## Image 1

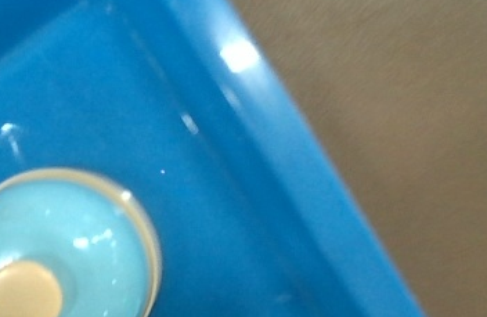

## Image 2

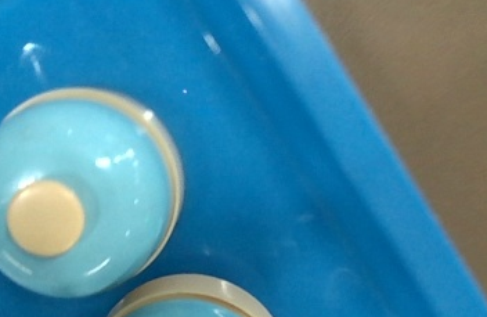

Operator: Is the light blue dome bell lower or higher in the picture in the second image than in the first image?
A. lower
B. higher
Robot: B.
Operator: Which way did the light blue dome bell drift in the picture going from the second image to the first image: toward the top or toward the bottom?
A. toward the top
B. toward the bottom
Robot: B.
